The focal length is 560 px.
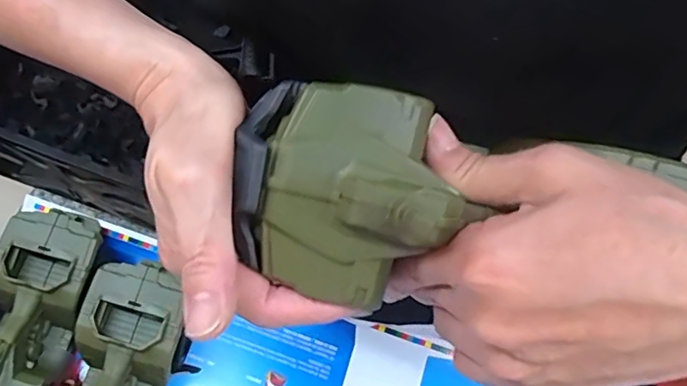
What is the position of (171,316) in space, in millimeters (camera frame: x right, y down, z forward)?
(-129, 92, 400)

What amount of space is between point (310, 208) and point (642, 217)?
0.337ft

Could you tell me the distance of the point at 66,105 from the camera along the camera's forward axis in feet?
3.51

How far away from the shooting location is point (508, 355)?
19.4 centimetres

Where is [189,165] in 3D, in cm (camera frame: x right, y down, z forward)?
(-5.4, -0.9, 19.0)

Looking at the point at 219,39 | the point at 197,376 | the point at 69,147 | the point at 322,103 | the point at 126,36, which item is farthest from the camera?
the point at 69,147

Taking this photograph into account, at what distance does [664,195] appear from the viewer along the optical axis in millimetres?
189

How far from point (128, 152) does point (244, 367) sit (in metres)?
0.71

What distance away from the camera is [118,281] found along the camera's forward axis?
40.7 centimetres

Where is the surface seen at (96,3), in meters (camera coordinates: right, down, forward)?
(-0.106, -0.082, 0.231)

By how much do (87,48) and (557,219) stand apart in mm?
192

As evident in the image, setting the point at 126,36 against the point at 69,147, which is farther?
the point at 69,147

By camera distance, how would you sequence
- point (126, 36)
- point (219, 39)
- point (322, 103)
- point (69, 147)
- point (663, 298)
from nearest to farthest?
point (663, 298)
point (322, 103)
point (126, 36)
point (219, 39)
point (69, 147)

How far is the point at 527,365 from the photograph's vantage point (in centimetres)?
19.4

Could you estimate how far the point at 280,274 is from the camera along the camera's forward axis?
206mm

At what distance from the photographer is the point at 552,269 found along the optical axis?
0.599 feet

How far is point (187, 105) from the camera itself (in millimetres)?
208

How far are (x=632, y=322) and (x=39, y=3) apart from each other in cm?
25.5

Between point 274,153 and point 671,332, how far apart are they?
0.14m

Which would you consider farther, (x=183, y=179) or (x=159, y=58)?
(x=159, y=58)

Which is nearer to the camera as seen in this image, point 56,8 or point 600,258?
point 600,258

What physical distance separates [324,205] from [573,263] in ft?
0.26

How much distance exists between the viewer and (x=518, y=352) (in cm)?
19.2
